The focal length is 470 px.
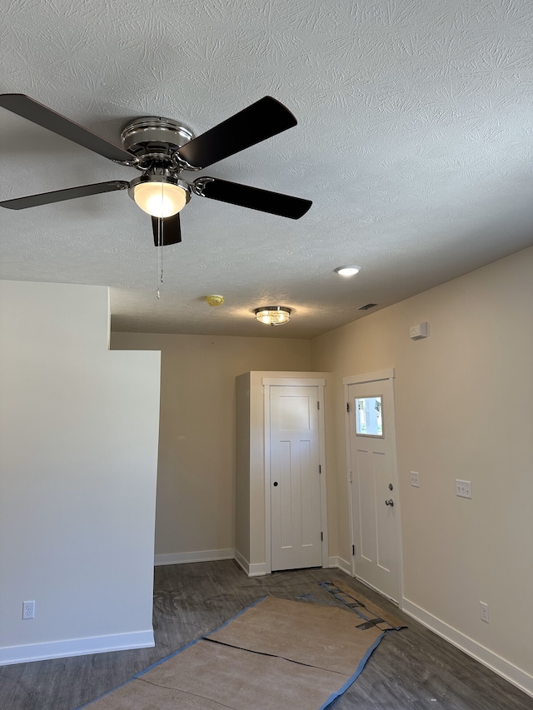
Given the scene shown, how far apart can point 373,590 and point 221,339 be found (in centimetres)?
319

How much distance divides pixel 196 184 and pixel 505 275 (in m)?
2.23

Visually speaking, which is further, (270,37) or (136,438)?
(136,438)

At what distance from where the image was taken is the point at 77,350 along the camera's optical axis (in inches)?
138

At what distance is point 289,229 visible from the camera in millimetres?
2551

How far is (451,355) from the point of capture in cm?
345

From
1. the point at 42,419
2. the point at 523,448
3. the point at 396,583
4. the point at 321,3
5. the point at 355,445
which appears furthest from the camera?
the point at 355,445

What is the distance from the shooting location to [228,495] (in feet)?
18.2

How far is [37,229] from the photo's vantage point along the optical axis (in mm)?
2484

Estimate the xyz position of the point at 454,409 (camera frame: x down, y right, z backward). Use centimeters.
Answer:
(39, 136, -341)

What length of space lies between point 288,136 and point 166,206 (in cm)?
50

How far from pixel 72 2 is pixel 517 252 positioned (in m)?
2.69

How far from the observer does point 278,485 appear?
16.6 feet

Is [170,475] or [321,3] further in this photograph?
[170,475]

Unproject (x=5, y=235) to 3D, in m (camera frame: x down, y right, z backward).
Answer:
(-0.65, -1.42, -2.56)

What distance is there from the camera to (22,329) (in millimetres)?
3445

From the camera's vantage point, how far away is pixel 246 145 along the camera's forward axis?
133 cm

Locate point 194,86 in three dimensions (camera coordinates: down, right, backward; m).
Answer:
(-0.81, -0.22, -1.42)

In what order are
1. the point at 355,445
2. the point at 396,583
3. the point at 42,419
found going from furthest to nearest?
the point at 355,445 > the point at 396,583 > the point at 42,419

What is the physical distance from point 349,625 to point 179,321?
318cm

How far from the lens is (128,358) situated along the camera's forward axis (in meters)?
3.58

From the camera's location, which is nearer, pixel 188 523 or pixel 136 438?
pixel 136 438

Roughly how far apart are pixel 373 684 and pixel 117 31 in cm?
339
